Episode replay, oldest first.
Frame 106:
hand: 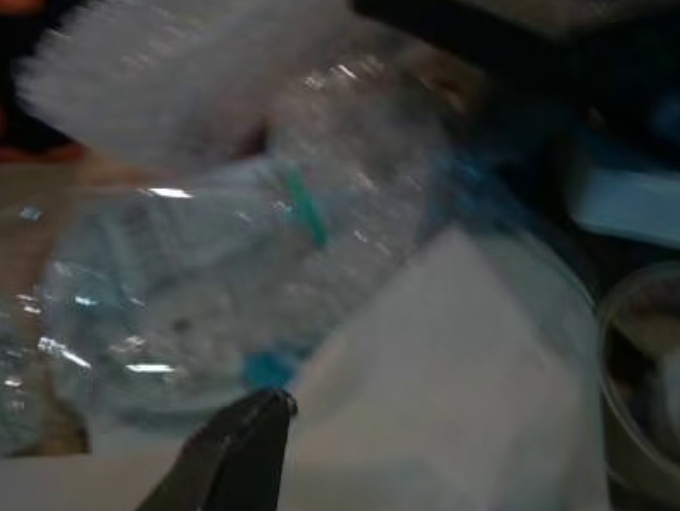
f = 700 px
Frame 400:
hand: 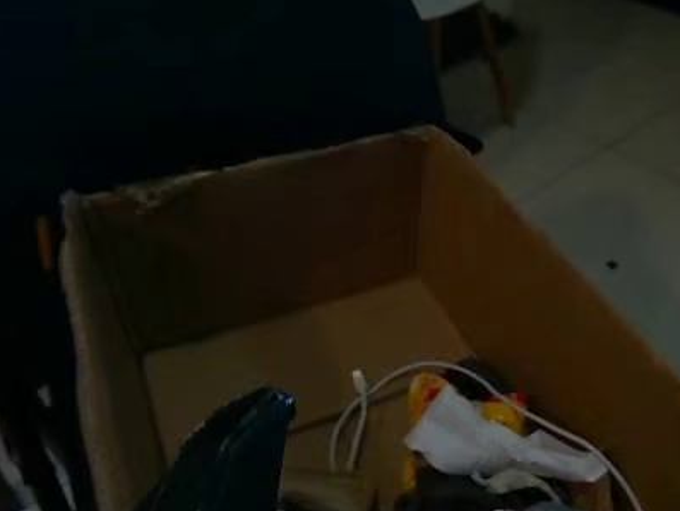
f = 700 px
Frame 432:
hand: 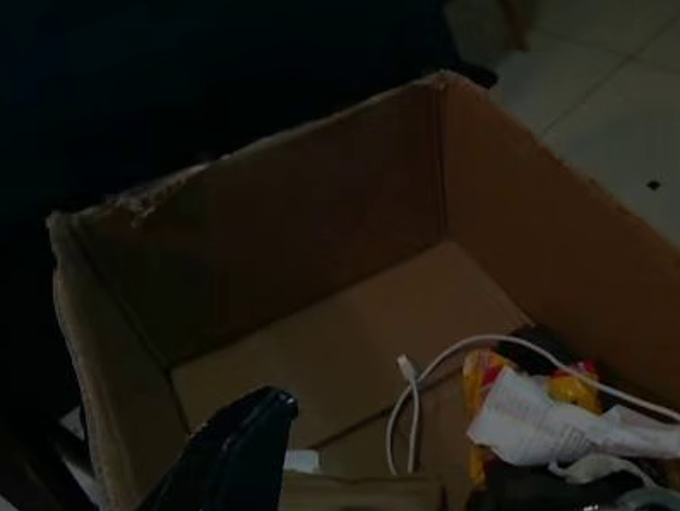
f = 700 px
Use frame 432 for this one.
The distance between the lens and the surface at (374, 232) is 60 centimetres.
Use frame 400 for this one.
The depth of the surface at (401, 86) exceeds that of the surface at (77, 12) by 9 centimetres.
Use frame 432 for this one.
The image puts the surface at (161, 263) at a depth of 52 centimetres.
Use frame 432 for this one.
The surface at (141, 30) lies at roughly 48 centimetres from the camera.
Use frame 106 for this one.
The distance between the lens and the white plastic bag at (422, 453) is 14 centimetres.
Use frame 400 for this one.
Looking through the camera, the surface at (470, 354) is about 62 centimetres away.
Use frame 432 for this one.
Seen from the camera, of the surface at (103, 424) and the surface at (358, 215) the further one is the surface at (358, 215).
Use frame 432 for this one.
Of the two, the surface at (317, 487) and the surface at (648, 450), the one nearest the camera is the surface at (648, 450).
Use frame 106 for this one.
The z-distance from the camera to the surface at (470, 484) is 14 centimetres.
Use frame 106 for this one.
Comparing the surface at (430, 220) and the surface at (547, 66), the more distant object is the surface at (430, 220).
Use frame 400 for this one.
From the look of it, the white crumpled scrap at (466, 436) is 47 centimetres from the camera.
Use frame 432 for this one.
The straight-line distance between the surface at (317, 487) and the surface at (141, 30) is 32 centimetres.
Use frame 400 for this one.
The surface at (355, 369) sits 61 centimetres from the camera.
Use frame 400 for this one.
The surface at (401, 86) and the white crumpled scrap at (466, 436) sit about 31 centimetres from each other.
